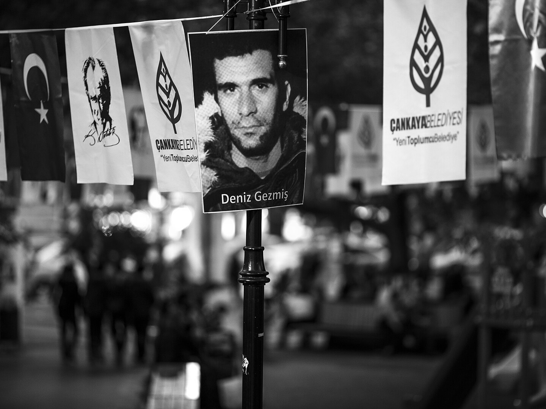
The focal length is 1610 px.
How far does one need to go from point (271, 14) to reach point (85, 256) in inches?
779

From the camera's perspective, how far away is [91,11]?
23007 mm

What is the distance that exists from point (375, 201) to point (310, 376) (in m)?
14.7

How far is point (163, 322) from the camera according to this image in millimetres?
23129

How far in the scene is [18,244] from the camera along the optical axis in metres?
30.0

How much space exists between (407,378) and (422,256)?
22.8 metres

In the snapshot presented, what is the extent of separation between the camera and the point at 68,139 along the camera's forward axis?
2482 cm

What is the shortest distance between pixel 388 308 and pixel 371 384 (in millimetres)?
8043

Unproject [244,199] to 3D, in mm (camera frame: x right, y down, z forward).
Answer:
(-181, -35, 10282)

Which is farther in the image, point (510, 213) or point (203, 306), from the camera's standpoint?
point (203, 306)

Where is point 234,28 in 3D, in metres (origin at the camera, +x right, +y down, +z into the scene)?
(-0.27, -1.21, 11.02)

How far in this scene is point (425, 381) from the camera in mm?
29946

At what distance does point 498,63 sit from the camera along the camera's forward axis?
10738mm

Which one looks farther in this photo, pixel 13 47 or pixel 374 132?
pixel 374 132

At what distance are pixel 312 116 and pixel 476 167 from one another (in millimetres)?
2575

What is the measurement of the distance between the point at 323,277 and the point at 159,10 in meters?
30.1

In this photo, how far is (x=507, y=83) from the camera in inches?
423

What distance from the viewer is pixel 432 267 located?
5677cm

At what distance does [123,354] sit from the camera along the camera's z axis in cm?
3282

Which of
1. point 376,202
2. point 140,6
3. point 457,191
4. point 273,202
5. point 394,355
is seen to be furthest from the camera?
point 376,202

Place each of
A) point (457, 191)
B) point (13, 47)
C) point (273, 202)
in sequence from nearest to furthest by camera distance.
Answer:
point (273, 202)
point (13, 47)
point (457, 191)

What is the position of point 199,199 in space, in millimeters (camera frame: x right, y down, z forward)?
(-1824, -127, 39942)

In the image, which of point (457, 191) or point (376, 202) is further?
point (376, 202)
